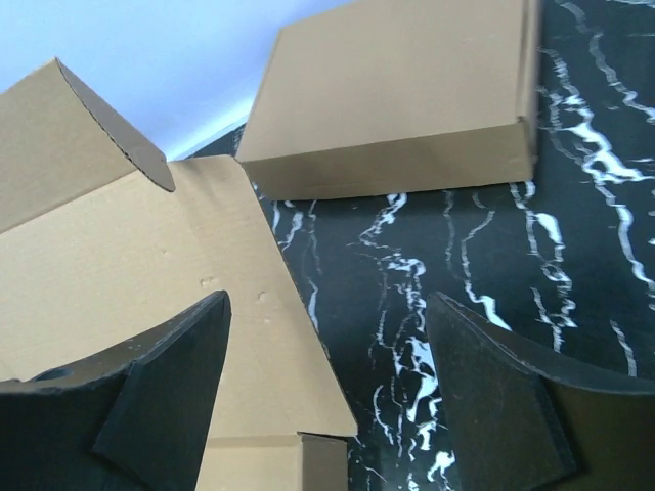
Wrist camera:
does the point at (x=585, y=272) sit closer to the lens than the point at (x=173, y=269) does
Reply YES or NO. -> NO
Depth estimate for the point at (x=486, y=338), please. Measure in meters. Just the number. -> 0.098
Which of the point at (x=620, y=249) and the point at (x=606, y=72) is the camera farther from? -> point at (x=606, y=72)
Tell me if the point at (x=244, y=408) is nearer to the camera than 0.39 m. Reply YES or NO. -> YES
